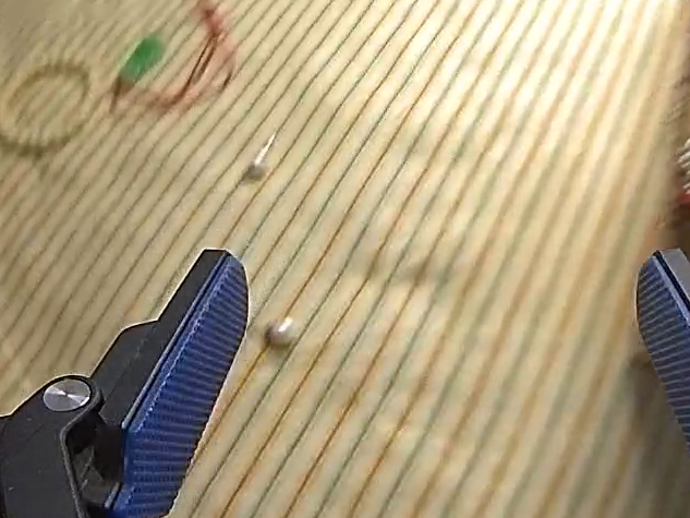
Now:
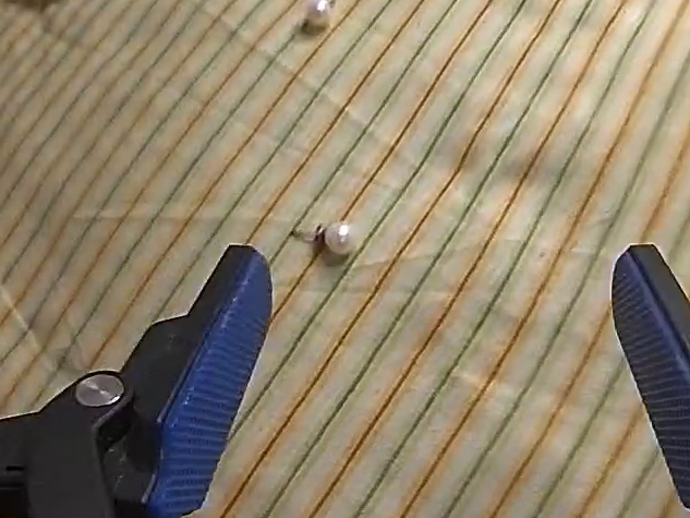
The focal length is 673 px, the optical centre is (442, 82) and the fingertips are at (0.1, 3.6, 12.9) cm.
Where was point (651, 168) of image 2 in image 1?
[514, 265]
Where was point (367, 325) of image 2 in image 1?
[308, 392]
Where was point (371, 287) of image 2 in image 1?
[308, 364]
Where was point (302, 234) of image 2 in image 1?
[256, 329]
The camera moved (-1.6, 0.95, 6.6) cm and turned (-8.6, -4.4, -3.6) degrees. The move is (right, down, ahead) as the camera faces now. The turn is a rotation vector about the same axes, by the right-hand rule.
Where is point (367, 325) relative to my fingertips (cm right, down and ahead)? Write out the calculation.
Same point in image 1: (308, 392)
Lens distortion: too large to triangulate
Depth by eye ≈ 16.4 cm
Right of the camera ≈ -1.9 cm
Down from the camera ≈ 6.2 cm
Offset = (right, down, depth) − fingertips = (-1.9, 6.2, 16.4) − (0.1, 3.6, 12.9) = (-2.0, 2.6, 3.5) cm
Between the fingers? no
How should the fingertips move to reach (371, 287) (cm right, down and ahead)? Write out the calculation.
Same point in image 1: (308, 364)
Lens distortion: too large to triangulate
Depth by eye ≈ 16.9 cm
Right of the camera ≈ -1.8 cm
Down from the camera ≈ 5.3 cm
Offset = (right, down, depth) − fingertips = (-1.8, 5.3, 16.9) − (0.1, 3.6, 12.9) = (-1.9, 1.7, 4.0) cm
Between the fingers? no
